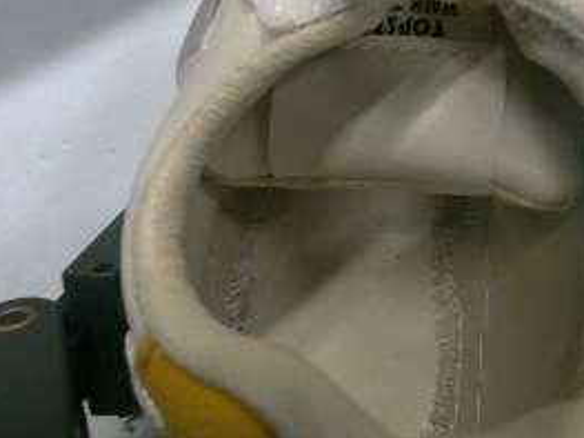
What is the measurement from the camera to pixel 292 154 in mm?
64

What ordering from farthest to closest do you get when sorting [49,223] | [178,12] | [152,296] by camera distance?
[178,12]
[49,223]
[152,296]

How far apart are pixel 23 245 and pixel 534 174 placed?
10.2 cm

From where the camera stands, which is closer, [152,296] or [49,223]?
[152,296]

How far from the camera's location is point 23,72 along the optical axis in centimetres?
12.3

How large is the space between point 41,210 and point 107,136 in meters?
0.02

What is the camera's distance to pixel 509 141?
0.06 metres

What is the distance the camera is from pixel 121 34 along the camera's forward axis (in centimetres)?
12.9

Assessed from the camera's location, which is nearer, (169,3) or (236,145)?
(236,145)

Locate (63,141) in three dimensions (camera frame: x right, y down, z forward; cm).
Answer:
(-5.4, -1.8, 11.7)

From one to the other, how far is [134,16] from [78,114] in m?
0.03

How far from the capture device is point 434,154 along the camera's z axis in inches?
2.41

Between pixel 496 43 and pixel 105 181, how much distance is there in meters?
0.09

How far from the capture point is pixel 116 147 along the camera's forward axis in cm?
11.7

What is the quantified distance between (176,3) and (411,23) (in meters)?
0.09

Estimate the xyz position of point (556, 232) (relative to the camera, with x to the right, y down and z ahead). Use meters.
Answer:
(0.036, 0.002, 0.064)

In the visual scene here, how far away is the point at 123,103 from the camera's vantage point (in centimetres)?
12.2

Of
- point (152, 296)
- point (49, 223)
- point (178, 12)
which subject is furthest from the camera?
point (178, 12)

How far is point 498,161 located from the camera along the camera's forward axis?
60 millimetres

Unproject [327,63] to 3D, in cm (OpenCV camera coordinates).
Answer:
(0.5, -2.0, 6.2)

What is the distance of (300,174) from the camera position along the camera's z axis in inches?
2.54

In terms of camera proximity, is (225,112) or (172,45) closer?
(225,112)
